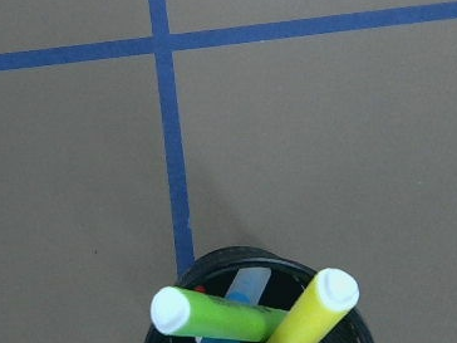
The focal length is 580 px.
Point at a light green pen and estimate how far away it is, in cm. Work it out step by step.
Location: (182, 313)
Opposite edges: (212, 336), (220, 298)
Size in the image = sqrt((220 - 212)**2 + (336 - 298)**2) = 39 px
Physical size ~ 1.4 cm
Distance from the camera = focal length * physical size / size in the image = 580 * 1.4 / 39 = 20.8 cm
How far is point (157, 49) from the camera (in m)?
0.34
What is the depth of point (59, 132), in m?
0.33
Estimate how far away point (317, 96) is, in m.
0.33
